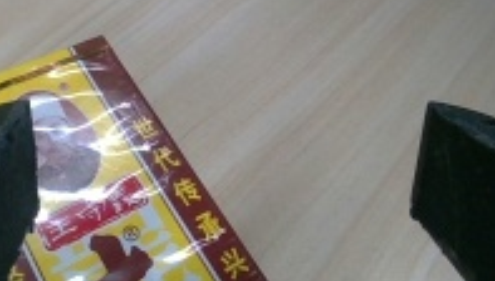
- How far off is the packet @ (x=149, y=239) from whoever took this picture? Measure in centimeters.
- About 13.5 centimeters from the camera.
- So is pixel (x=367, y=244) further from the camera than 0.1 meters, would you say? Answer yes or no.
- yes
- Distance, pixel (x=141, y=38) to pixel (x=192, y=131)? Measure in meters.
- Roughly 0.042 meters in a straight line.
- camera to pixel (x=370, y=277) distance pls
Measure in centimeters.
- Around 17.4 centimeters.
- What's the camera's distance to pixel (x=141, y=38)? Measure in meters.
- Its depth is about 0.196 meters.
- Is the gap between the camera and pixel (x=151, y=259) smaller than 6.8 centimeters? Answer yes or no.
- no
